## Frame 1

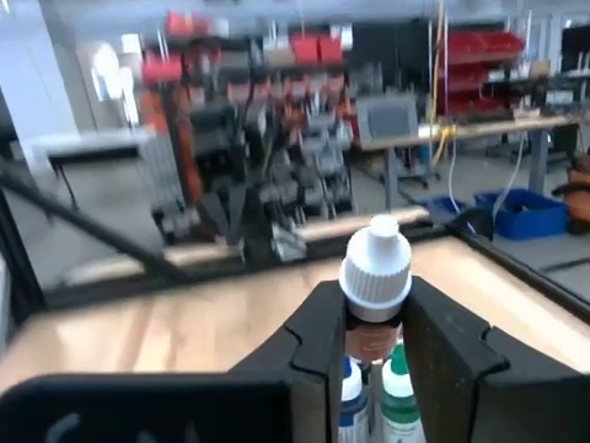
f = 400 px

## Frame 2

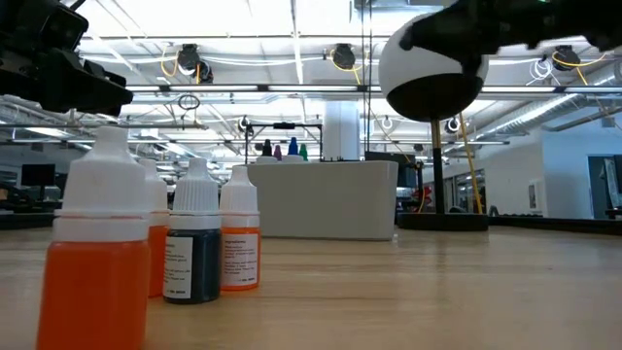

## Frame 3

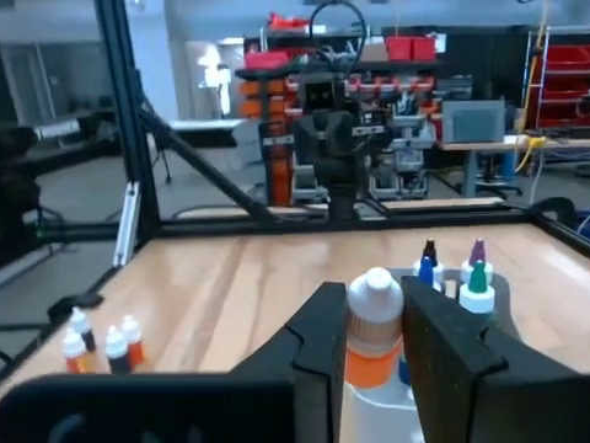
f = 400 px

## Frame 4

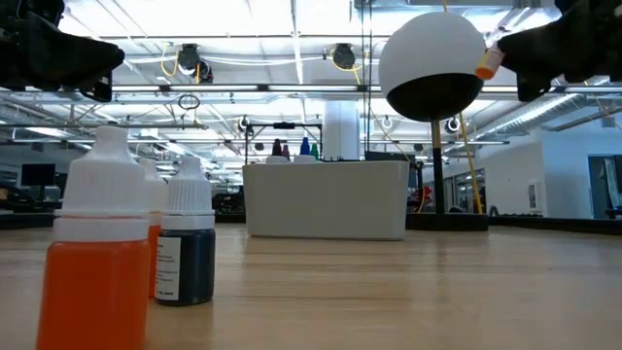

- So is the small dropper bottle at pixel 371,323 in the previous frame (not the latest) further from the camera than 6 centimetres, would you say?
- Yes
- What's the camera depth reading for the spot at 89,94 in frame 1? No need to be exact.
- 441 centimetres
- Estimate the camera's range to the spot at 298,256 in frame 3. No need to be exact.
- 65 centimetres
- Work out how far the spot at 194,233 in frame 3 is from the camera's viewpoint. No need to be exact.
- 76 centimetres
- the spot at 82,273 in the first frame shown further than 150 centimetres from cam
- No
